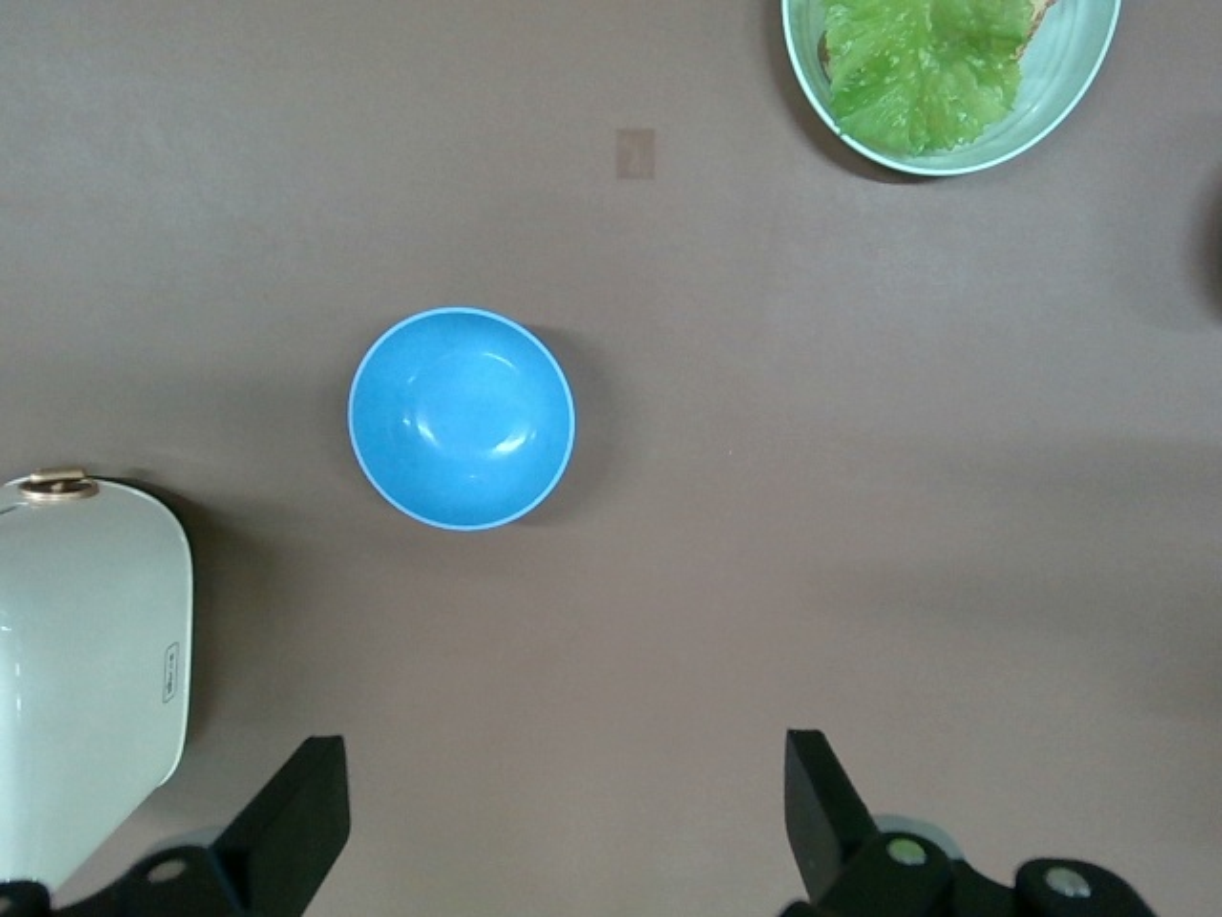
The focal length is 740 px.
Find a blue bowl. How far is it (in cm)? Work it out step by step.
Position in the image: (461, 402)
Edge pixels: (350, 418), (573, 418)
Span in the image = 573 - 350 = 223 px
Real span: about 13.5 cm
Depth = focal length * real span / span in the image = 740 * 13.5 / 223 = 44.8 cm
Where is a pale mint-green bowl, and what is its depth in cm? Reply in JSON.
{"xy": [1066, 52], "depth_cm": 44.6}
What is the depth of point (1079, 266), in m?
0.483
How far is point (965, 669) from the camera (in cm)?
54.4
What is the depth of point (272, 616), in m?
0.527
